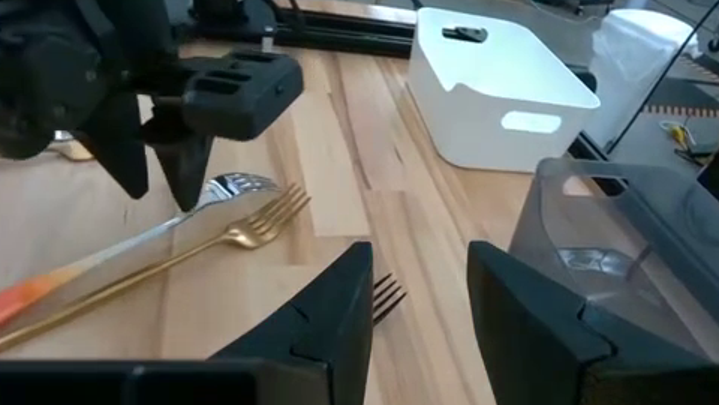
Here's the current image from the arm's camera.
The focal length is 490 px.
Tell me the up/down offset of the orange-handled silver spoon near (71,276) relative to the end effector's line of sight in the wrist image. Measure in cm. A rough figure will do. Spell it out. Down nine centimetres.
What is the remaining forward travel for the fingers to reach the gold fork near (205,240)? Measure in cm. A rough figure will do. Spell it out. Eighteen centimetres.
L/R offset to the gold fork near (205,240) from the tips? Measure in cm. A rough figure will do. Spell it out. Left thirteen centimetres.
